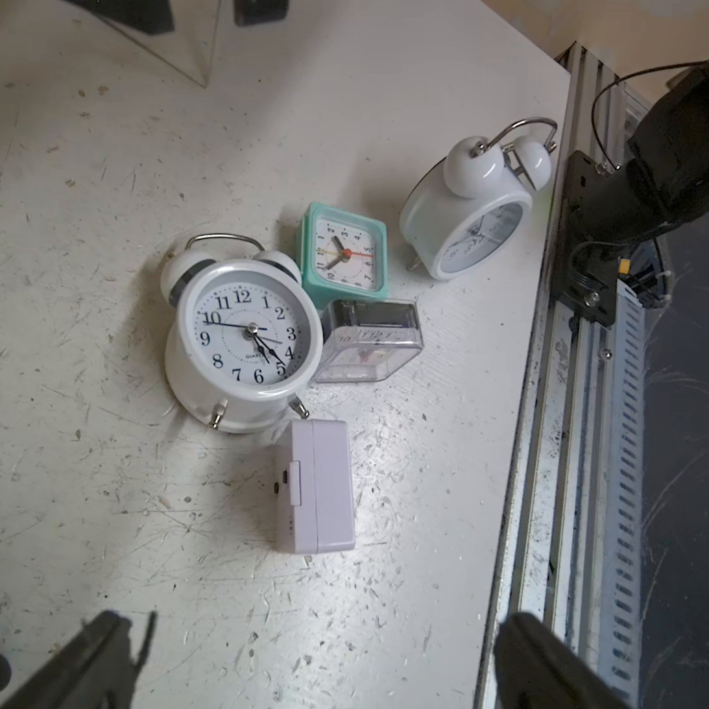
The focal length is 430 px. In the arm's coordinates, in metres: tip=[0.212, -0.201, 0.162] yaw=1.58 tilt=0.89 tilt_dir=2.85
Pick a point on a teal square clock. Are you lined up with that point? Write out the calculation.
Teal square clock: pixel (342, 244)
Spot straight below the gripper: (218, 595)
Gap right in the image: about 0.065 m
Gap up in the image: about 0.206 m
Image right, in the arm's axes = (cos(yaw), sin(yaw)) = (cos(1.58), sin(1.58)) = (-0.009, 1.000)
Image up, in the arm's axes = (-sin(yaw), cos(yaw)) = (-1.000, -0.009)
Move = gap right * image right + gap up * image up = 0.065 * (-0.009, 1.000) + 0.206 * (-1.000, -0.009) = (-0.207, 0.063) m
Goal = tip + move = (0.212, -0.201) + (-0.207, 0.063) = (0.005, -0.138) m
Distance to move = sqrt((-0.207)^2 + 0.063^2) = 0.216 m
Lined up (within 0.02 m)? 0.216 >= 0.02, so no
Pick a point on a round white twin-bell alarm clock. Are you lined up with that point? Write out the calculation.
Round white twin-bell alarm clock: pixel (243, 352)
Spot straight below the gripper: (218, 595)
Gap right in the image: about -0.001 m
Gap up in the image: about 0.114 m
Image right, in the arm's axes = (cos(yaw), sin(yaw)) = (cos(1.58), sin(1.58)) = (-0.009, 1.000)
Image up, in the arm's axes = (-sin(yaw), cos(yaw)) = (-1.000, -0.009)
Move = gap right * image right + gap up * image up = -0.001 * (-0.009, 1.000) + 0.114 * (-1.000, -0.009) = (-0.114, -0.002) m
Goal = tip + move = (0.212, -0.201) + (-0.114, -0.002) = (0.098, -0.203) m
Distance to move = sqrt((-0.114)^2 + (-0.002)^2) = 0.114 m
Lined up (within 0.02 m)? 0.114 >= 0.02, so no
